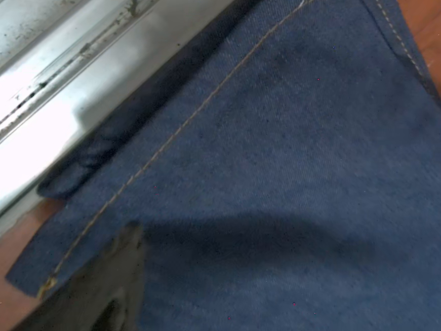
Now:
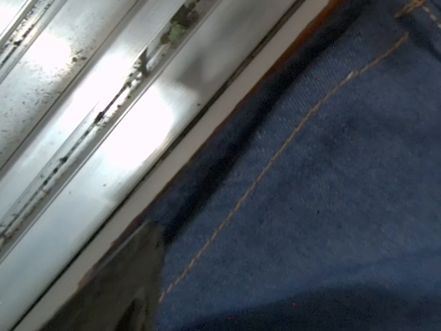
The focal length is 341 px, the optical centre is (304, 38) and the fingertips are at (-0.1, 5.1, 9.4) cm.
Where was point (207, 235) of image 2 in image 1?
[172, 128]
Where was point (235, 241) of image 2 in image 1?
[194, 143]
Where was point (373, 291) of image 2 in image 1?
[305, 224]
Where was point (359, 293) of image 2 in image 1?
[293, 224]
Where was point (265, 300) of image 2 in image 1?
[212, 210]
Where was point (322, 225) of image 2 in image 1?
[269, 134]
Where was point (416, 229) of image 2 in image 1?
[343, 147]
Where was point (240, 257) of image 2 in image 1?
[196, 159]
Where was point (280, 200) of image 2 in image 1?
[237, 107]
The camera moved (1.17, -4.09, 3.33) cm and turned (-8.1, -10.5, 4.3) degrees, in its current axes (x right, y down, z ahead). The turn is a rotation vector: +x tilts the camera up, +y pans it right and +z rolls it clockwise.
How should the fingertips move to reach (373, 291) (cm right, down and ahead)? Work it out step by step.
Match in image 1: (305, 224)
Lens distortion: small
With the camera's turn undone = (305, 224) rotated by (8.1, 10.5, -4.3) degrees = (378, 166)
Parallax in y = 166 − 291 = -125 px
Pixels from centre = 166 − 38 = 128 px
Depth = (focal length × move down − pixels from centre × move ahead) ÷ parallax = (341 × (-4.09) − 128 × 3.33) ÷ (-125) = (-1394.69 − 426.24) ÷ (-125) = -1820.93 ÷ (-125) = 14.6 cm
Right of the camera ≈ 3.0 cm
Down from the camera ≈ 10.1 cm
From the fingertips = (right, down, depth) − fingertips = (3.0, 10.1, 14.6) − (-0.1, 5.1, 9.4) = (3.1, 5.0, 5.2) cm
If I closed now, would that point be between the fingertips? no
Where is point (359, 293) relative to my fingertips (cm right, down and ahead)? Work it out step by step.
Match in image 1: (293, 224)
Lens distortion: small
With the camera's turn undone = (293, 224) rotated by (8.1, 10.5, -4.3) degrees = (366, 166)
Parallax in y = 166 − 293 = -127 px
Pixels from centre = 166 − 38 = 128 px
Depth = (focal length × move down − pixels from centre × move ahead) ÷ parallax = (341 × (-4.09) − 128 × 3.33) ÷ (-127) = (-1394.69 − 426.24) ÷ (-127) = -1820.93 ÷ (-127) = 14.3 cm
Right of the camera ≈ 2.3 cm
Down from the camera ≈ 10.0 cm
From the fingertips = (right, down, depth) − fingertips = (2.3, 10.0, 14.3) − (-0.1, 5.1, 9.4) = (2.4, 4.9, 4.9) cm
If I closed now, would that point be between the fingertips? no
